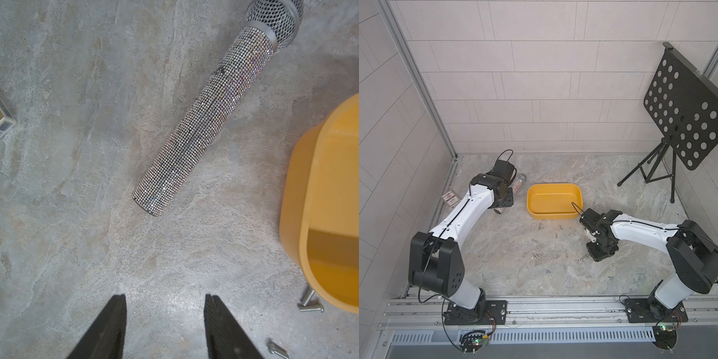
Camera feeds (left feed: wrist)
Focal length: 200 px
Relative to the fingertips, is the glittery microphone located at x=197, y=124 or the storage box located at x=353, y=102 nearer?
The glittery microphone.

